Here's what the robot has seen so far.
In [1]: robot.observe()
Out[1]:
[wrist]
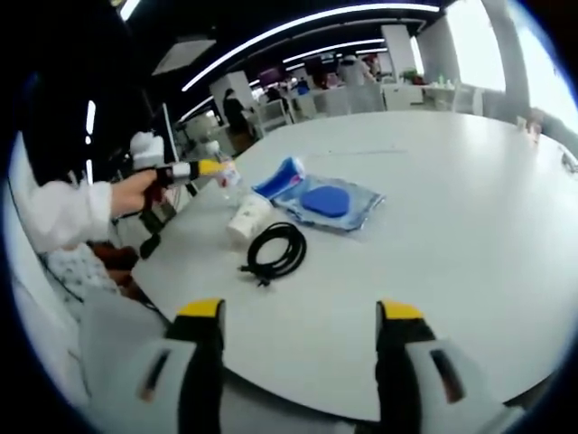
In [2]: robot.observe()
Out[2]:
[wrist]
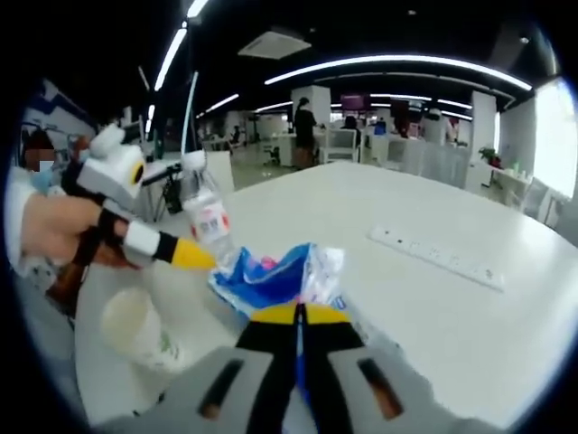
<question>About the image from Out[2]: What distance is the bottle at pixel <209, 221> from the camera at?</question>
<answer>About 219 mm</answer>
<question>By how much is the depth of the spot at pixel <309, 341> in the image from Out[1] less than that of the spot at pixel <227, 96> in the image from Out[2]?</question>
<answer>4473 mm</answer>
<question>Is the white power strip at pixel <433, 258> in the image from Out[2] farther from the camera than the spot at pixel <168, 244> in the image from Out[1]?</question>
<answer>No</answer>
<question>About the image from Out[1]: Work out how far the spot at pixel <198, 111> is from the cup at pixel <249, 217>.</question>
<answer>About 6161 mm</answer>
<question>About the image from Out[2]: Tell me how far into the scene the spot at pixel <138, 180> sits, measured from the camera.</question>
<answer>About 147 mm</answer>
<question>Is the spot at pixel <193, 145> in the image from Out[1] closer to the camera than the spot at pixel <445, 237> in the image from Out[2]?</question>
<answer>No</answer>
